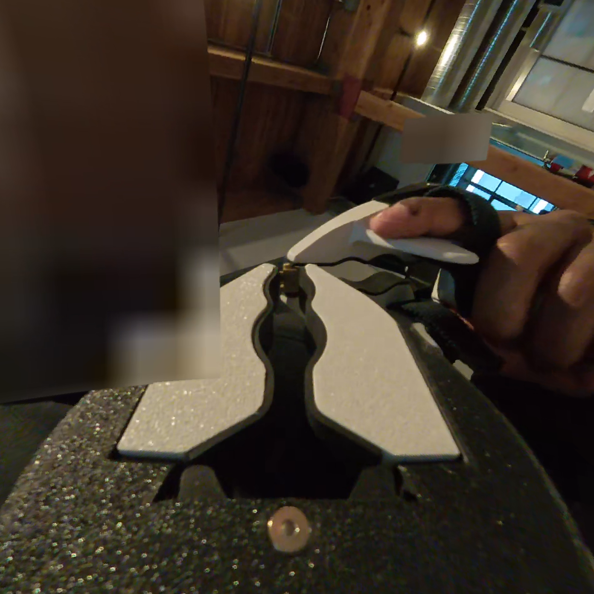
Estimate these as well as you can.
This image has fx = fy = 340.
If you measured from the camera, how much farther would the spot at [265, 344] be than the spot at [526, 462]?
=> 0.038 m
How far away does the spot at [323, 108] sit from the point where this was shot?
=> 3.400 m
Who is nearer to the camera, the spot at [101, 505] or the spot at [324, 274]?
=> the spot at [101, 505]
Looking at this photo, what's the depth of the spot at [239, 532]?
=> 0.049 m
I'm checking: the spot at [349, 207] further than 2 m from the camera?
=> yes
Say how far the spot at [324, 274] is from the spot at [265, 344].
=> 0.033 m
